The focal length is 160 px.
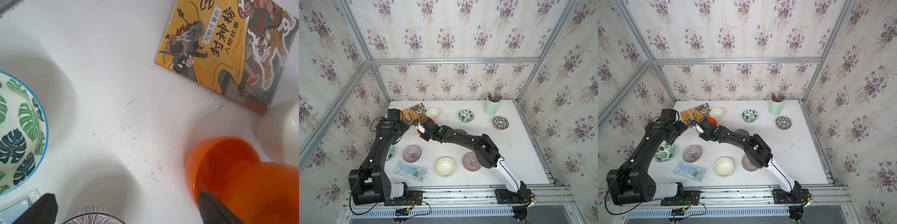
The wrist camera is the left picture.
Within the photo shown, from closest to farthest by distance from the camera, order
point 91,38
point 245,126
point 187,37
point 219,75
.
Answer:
point 91,38 → point 187,37 → point 219,75 → point 245,126

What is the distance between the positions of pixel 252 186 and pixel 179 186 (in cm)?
12.0

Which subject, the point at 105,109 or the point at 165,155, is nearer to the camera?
the point at 105,109

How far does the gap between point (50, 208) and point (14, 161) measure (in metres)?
0.142

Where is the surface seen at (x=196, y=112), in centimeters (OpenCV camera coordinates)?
(7.6, 0.0, 28.4)

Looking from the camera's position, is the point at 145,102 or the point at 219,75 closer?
the point at 145,102

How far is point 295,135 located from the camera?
1.102 feet

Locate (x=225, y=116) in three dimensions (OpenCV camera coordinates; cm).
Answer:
(12.8, 0.7, 30.3)

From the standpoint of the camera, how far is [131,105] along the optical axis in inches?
9.64

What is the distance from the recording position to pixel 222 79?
29.1 cm

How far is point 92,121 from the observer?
0.740 feet

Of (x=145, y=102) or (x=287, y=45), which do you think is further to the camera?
(x=287, y=45)

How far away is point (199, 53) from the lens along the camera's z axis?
0.892 ft

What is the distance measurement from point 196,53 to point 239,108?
4.92 inches

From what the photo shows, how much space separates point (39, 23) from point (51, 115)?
11.6cm

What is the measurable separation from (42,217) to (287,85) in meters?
0.427

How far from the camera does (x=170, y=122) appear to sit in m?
0.268

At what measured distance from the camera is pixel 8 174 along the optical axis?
162 millimetres

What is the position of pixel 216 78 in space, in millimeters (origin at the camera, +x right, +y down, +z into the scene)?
(110, -53, 287)

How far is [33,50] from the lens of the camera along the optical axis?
0.195 m

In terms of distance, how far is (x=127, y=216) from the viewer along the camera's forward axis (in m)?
0.249

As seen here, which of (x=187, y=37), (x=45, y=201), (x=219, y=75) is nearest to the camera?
(x=45, y=201)

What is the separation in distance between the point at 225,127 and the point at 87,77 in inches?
9.53
